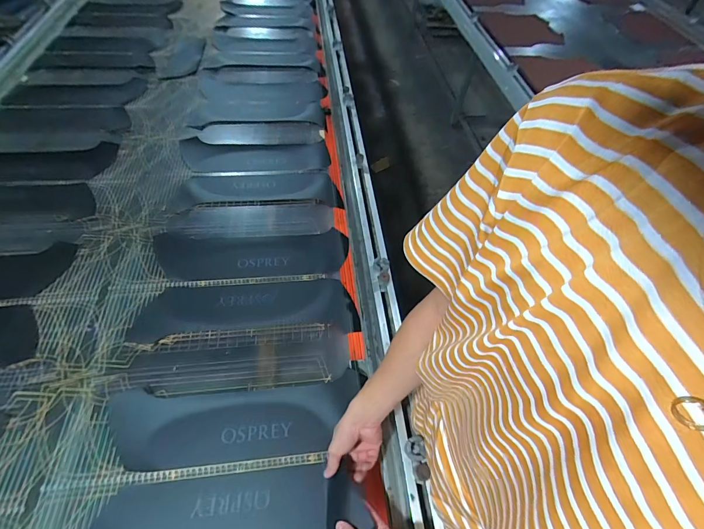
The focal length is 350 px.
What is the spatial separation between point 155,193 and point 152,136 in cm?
32.5

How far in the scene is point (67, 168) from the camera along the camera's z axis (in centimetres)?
107.1

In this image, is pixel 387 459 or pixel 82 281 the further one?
pixel 82 281

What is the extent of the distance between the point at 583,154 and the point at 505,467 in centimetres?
27.6

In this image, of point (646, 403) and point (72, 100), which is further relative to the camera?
point (72, 100)

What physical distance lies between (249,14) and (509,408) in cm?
230.2

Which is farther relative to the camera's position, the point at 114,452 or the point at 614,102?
the point at 114,452

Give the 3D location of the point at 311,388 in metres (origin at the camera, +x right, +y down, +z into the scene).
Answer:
(-0.081, 0.252, 0.709)

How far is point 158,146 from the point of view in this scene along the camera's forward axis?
1177 millimetres

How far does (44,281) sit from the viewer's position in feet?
2.72

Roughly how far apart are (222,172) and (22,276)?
56.0 centimetres

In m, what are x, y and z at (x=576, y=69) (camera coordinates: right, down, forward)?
(1.083, -0.937, 1.683)

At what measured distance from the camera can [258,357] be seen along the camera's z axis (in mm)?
745

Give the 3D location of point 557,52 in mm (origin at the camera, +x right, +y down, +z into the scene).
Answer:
(976, -1006, 1658)

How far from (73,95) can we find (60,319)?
1161mm

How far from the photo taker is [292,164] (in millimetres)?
1104

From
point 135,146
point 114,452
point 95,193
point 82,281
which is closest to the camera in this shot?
point 114,452

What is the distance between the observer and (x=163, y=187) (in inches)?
41.01

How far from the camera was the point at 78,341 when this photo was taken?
741mm

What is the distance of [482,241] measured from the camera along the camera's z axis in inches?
12.13

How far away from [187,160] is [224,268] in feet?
1.49

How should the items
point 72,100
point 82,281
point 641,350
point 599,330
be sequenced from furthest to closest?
point 72,100, point 82,281, point 599,330, point 641,350

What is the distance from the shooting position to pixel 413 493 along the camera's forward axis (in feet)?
1.95
